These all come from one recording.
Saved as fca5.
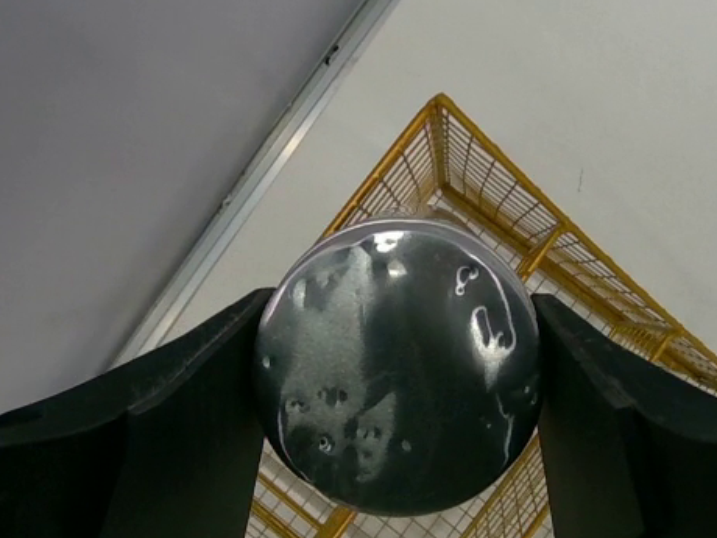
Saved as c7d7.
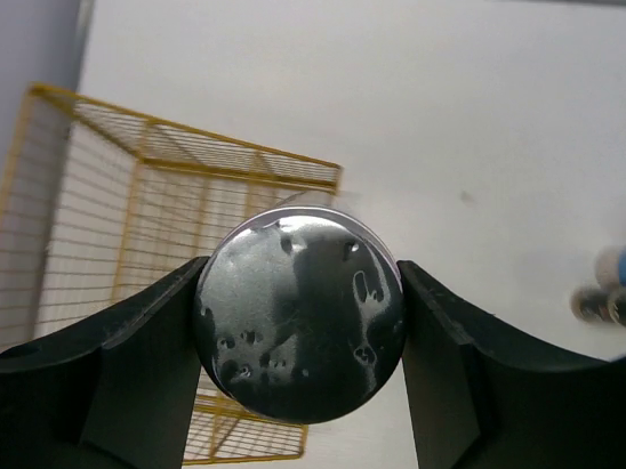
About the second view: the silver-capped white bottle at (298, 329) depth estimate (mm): 114
